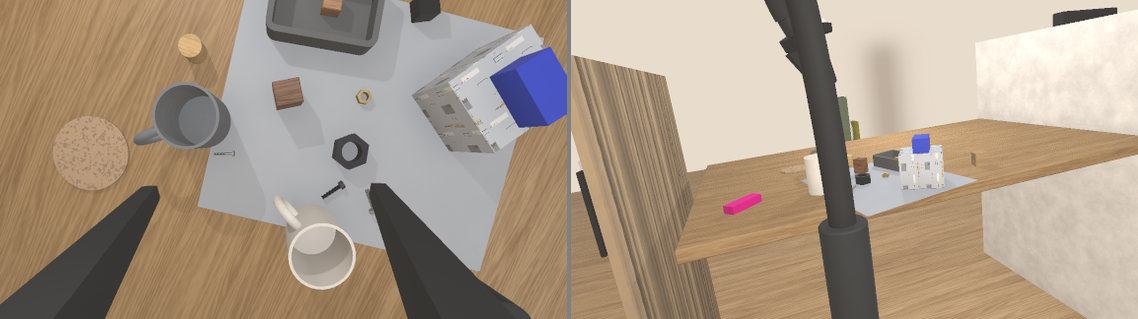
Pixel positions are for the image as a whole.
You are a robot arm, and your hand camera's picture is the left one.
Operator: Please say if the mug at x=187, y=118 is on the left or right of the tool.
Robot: Left
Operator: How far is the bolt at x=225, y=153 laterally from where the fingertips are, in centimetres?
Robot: Left by 6.5 centimetres
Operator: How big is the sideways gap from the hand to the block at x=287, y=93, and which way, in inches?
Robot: Right by 0.4 inches
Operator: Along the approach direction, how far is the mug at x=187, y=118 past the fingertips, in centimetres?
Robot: ~24.9 centimetres
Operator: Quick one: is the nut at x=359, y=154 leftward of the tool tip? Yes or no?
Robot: No
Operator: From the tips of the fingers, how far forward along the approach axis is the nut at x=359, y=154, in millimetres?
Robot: ~225 millimetres
